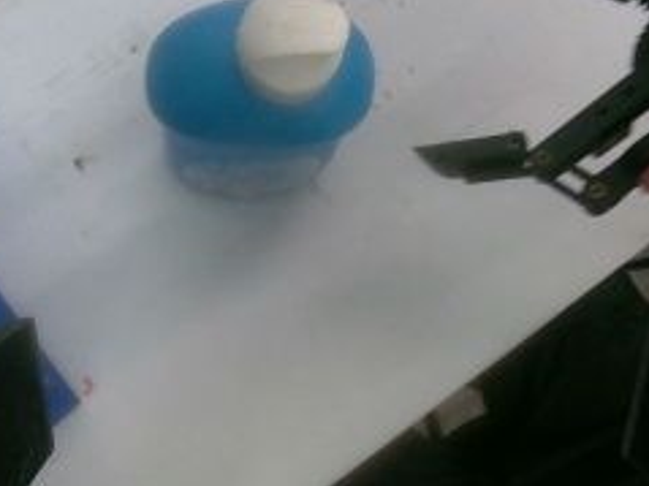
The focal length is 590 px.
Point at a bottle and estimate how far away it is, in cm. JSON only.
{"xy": [259, 71], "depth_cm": 18.1}
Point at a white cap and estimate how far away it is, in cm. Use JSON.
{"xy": [294, 25], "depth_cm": 17.3}
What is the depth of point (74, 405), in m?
0.35
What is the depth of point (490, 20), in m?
0.38
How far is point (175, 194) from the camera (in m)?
0.36
